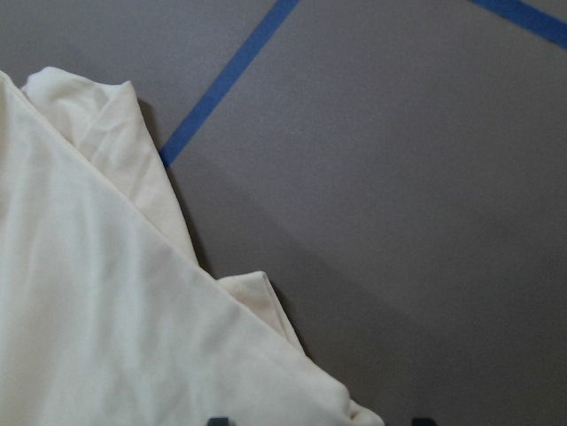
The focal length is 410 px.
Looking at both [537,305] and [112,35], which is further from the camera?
[112,35]

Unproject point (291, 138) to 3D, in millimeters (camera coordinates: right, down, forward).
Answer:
(3, -34, 189)

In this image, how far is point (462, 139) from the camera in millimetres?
168

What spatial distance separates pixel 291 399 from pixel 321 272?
0.05 meters

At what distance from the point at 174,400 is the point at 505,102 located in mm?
183

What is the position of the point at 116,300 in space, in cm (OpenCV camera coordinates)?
(-7.5, 4.0, 18.3)

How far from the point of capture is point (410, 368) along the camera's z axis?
15.7cm

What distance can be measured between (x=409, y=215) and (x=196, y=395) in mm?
115

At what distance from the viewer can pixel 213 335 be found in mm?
170

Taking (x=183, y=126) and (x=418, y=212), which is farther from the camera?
(x=183, y=126)

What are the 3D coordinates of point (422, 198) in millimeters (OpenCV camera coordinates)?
(56, -5, 168)

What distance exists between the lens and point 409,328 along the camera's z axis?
160 millimetres

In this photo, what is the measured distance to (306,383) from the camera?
15.7 centimetres

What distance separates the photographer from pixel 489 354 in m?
0.15

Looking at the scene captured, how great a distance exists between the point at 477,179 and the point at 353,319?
7.5 cm

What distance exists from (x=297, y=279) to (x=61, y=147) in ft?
0.44

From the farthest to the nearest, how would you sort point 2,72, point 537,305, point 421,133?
1. point 2,72
2. point 421,133
3. point 537,305

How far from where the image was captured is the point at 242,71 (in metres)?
0.20

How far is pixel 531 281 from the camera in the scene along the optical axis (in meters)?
0.15

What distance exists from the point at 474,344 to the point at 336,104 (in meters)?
0.11

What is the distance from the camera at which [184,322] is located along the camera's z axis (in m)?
0.17

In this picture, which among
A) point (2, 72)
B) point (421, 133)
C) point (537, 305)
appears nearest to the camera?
point (537, 305)
